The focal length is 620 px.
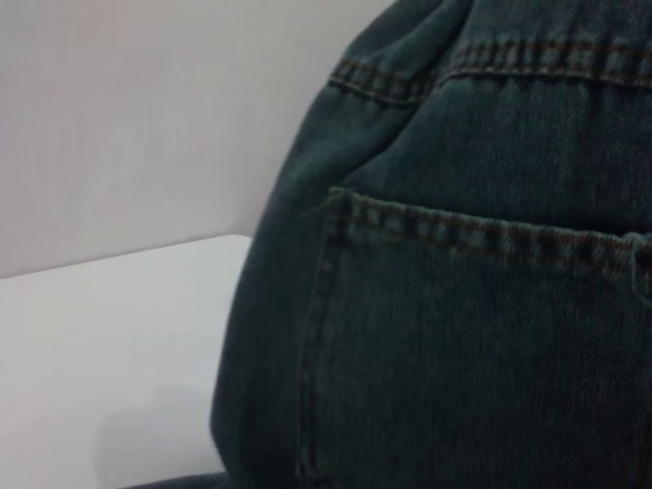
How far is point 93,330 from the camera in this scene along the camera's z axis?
407 millimetres

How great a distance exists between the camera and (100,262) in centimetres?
51.6

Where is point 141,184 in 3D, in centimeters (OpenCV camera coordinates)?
(-15.5, -5.4, 54.3)

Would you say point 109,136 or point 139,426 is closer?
point 139,426

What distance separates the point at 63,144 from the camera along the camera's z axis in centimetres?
45.4

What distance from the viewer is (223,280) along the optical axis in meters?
0.553

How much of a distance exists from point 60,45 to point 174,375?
0.233 metres

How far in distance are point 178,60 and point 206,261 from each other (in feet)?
0.597

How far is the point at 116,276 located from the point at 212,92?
19.7 cm

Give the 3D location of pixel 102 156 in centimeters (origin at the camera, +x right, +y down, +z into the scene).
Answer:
(-17.0, -7.1, 49.1)

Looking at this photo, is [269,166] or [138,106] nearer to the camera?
[138,106]

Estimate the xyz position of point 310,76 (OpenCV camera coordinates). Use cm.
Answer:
(-1.1, -19.8, 72.5)

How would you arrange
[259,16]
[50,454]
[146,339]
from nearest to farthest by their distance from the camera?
[50,454] → [146,339] → [259,16]

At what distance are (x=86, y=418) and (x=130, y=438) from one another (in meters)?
0.027

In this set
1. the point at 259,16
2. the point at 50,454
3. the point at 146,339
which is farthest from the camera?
the point at 259,16

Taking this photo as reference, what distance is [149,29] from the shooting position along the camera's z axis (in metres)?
0.482

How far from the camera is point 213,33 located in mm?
548

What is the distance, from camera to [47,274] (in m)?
0.467

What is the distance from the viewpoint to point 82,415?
320 millimetres

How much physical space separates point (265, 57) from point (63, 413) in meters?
0.425

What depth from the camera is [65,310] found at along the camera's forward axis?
423 mm

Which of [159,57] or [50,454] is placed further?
[159,57]

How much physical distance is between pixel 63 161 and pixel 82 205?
4.5cm
